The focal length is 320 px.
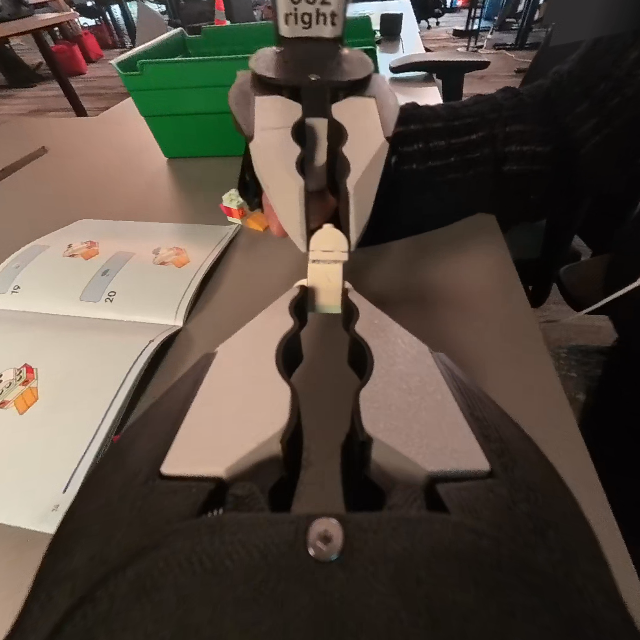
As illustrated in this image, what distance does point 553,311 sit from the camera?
1.13 metres

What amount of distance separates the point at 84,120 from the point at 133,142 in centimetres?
17.3

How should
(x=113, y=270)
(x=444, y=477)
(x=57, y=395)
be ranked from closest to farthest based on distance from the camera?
(x=444, y=477)
(x=57, y=395)
(x=113, y=270)

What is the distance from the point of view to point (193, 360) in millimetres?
209

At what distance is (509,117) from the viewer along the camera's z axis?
269mm

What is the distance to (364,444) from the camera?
0.07 metres

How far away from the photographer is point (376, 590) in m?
0.04

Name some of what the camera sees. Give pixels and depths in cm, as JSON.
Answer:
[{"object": "table", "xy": [106, 178], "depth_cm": 40.0}, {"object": "open instruction booklet", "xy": [73, 313], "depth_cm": 24.3}]

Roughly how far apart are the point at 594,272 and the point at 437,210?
0.20 metres

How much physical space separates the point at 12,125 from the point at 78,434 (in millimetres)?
680

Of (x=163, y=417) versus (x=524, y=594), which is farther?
(x=163, y=417)

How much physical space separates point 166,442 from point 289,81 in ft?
0.63

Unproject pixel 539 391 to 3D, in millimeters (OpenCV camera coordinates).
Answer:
(125, 41, 176)

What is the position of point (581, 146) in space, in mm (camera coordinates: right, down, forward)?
(211, -139, 250)

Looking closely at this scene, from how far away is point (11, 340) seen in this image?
0.22 meters

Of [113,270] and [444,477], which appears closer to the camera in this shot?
[444,477]

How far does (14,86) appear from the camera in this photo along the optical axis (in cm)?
398.2

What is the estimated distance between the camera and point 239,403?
7.9 centimetres
